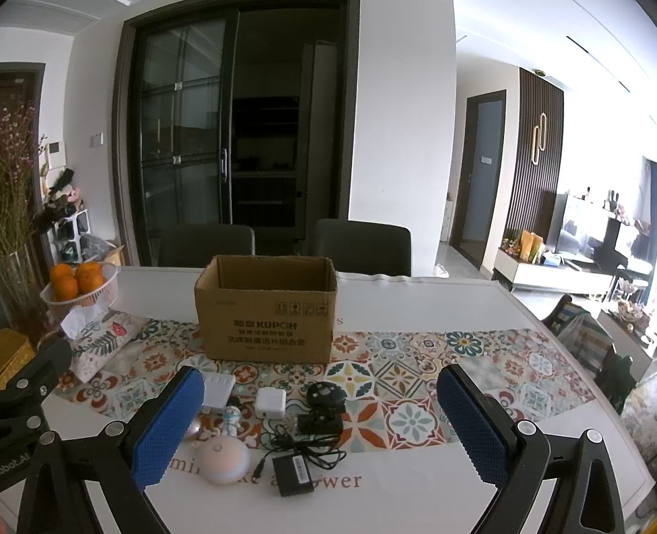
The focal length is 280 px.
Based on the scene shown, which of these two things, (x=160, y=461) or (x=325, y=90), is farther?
(x=325, y=90)

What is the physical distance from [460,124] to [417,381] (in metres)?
3.855

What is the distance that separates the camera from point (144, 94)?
1346mm

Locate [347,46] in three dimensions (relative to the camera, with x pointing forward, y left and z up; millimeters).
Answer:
(1250, -120, 1260)

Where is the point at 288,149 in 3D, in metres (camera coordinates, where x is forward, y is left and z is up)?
(2.864, 0.421, 1.278)

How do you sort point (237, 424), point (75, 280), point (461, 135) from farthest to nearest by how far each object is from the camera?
point (461, 135), point (75, 280), point (237, 424)

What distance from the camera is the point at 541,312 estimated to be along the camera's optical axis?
204.6 centimetres

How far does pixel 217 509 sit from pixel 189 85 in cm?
199.4

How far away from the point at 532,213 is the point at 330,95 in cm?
232.9

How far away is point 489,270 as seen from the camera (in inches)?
108.51

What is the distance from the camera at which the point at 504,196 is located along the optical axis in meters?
2.459

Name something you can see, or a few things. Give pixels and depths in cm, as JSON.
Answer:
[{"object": "open cardboard box", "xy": [268, 309], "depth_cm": 43.2}, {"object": "white power strip", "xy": [218, 390], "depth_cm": 39.4}, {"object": "pale pink round gadget", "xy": [225, 461], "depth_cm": 26.7}, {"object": "floral tissue pouch", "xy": [101, 342], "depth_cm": 40.3}, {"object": "white charger cube", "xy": [271, 402], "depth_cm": 37.1}]

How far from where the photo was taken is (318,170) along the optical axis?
1.735 metres

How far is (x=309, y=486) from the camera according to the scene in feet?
0.840

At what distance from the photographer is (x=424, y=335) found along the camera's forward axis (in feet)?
1.958

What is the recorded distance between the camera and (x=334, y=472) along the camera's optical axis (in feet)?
0.975

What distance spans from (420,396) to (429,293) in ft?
1.329

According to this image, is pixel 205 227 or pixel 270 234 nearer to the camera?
pixel 205 227
